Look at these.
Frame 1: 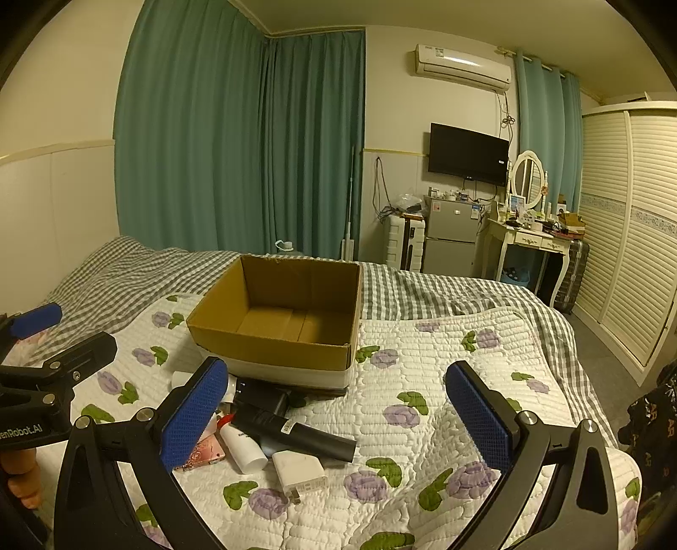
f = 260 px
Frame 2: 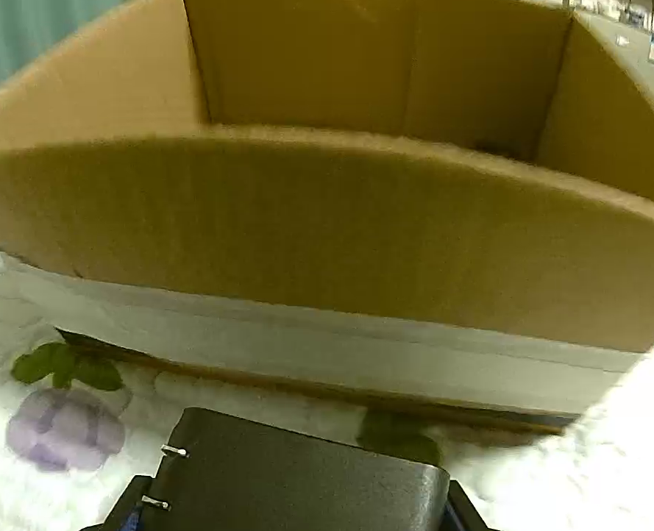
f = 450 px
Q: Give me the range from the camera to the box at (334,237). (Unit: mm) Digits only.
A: 94
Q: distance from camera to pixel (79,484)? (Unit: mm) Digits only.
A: 130
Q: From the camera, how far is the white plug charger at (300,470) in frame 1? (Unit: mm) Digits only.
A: 223
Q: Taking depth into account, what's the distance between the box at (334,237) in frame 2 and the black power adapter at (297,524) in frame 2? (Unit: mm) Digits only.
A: 59
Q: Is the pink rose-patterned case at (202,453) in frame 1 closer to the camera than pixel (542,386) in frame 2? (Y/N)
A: N
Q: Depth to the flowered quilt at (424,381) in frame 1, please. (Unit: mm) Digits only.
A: 357
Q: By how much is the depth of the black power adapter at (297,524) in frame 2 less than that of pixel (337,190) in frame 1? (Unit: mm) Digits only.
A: 2167
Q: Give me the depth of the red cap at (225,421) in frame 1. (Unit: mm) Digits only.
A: 270
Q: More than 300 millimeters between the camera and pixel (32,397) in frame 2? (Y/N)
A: N
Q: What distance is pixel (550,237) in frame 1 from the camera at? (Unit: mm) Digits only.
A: 1557
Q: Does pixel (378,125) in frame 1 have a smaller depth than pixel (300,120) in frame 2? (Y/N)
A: N
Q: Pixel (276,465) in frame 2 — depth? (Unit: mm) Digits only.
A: 89
